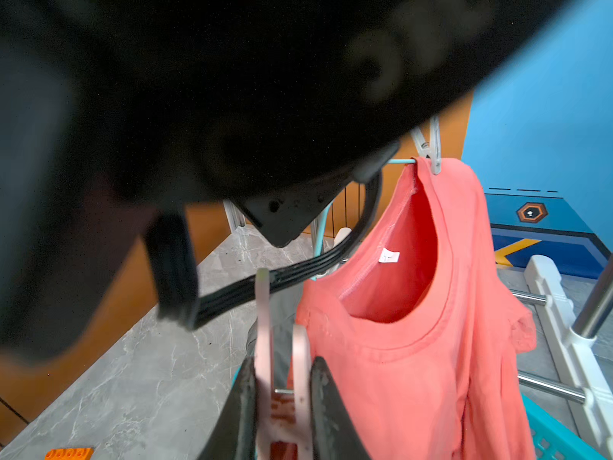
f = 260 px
1. What's the distance between the pale pink plastic clothespin at (300, 358) and the spot at (568, 385), in centimetres? Number only.
48.8
2. how far away is the pale pink plastic clothespin at (300, 358) from the camera in this shot
Report lengths in centimetres. Number only.
8.5
3. The spot at (568, 385) is how far from the camera, in centimetres? Number only.
38.5
4. Pick the nearer of the spot at (447, 340) and the spot at (435, 395).
spot at (435, 395)
5. Quick one: depth of the spot at (197, 428), in centimetres? Number only.
37.5
6. So how far away from us is the spot at (202, 360) in this picture, in centimetres? Number only.
46.5
